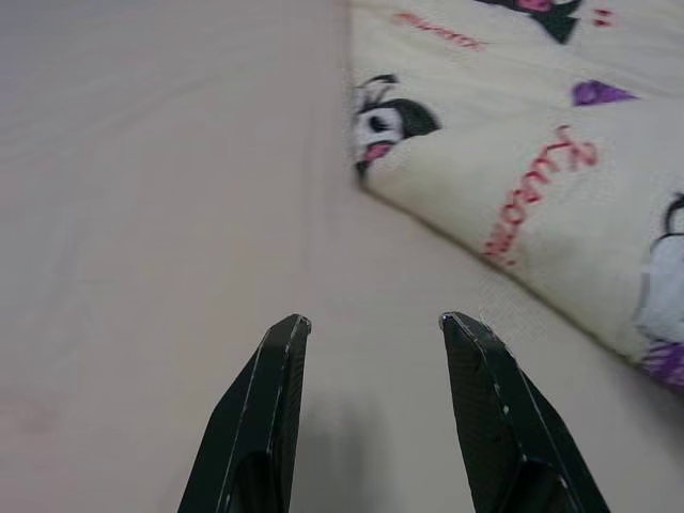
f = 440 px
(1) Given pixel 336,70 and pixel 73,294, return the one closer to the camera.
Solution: pixel 73,294
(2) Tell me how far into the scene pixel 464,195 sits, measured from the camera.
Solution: ~40.8 cm
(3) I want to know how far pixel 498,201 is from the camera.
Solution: ~39.0 cm
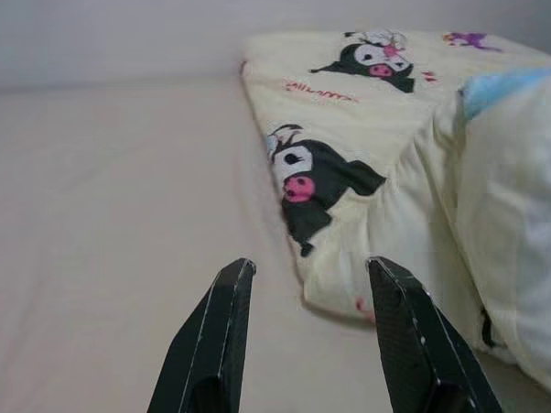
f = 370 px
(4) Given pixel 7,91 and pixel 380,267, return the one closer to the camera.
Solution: pixel 380,267
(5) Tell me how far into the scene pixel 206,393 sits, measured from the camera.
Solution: ~6.8 cm
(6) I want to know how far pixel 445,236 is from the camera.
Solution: ~34.0 cm
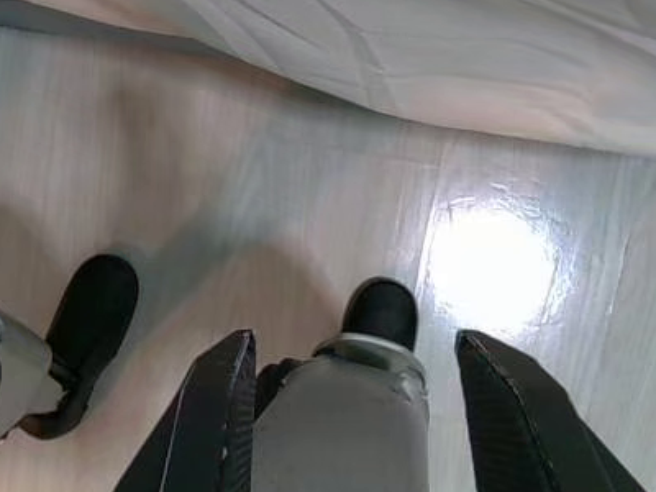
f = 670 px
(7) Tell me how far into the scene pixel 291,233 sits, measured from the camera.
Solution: ~62.3 cm
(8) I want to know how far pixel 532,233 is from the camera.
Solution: ~61.4 cm
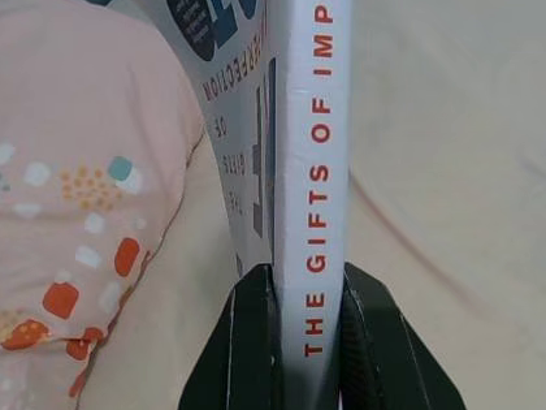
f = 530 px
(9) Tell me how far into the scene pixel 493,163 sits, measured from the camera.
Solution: ~52.0 cm
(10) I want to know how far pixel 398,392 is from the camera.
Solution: ~7.1 cm
